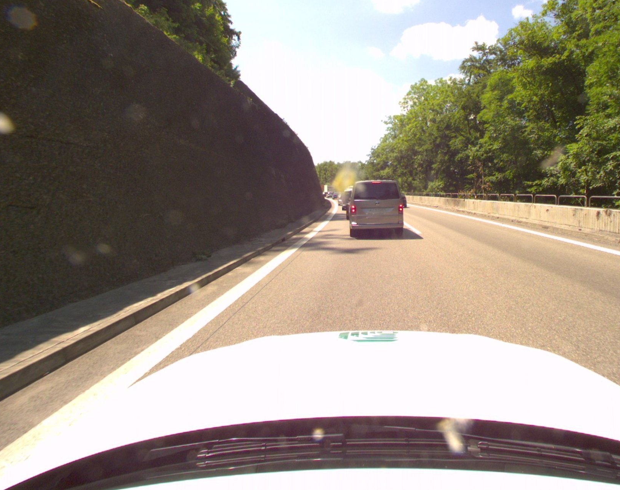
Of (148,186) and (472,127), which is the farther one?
(472,127)

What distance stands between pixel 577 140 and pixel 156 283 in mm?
25803

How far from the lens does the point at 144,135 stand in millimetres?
7740

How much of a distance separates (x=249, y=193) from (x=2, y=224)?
8.80m

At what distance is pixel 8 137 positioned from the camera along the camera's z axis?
16.2 feet

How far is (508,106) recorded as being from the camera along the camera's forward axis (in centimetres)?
2464

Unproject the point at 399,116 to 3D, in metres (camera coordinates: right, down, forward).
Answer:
(14.36, -20.13, 55.58)

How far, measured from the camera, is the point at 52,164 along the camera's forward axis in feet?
17.8

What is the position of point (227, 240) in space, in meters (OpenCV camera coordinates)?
(-2.12, -0.17, 10.43)

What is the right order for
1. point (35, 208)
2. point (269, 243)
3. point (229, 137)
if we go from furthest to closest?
point (229, 137)
point (269, 243)
point (35, 208)

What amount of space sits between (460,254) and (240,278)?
16.6ft

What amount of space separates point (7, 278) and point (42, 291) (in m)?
0.42

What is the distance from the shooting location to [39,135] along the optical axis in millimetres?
5373

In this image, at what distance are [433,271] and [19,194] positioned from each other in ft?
20.3

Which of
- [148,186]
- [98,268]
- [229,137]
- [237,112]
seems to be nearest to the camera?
[98,268]

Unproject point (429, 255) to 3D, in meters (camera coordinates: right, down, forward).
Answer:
(2.87, 0.24, 8.65)

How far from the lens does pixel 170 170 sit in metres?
8.31

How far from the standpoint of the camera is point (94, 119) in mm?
6435

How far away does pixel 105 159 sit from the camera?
6.46 meters

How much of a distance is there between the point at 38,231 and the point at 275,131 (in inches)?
694

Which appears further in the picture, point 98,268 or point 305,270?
point 305,270

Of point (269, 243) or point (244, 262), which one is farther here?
point (269, 243)

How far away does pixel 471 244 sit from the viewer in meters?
10.2
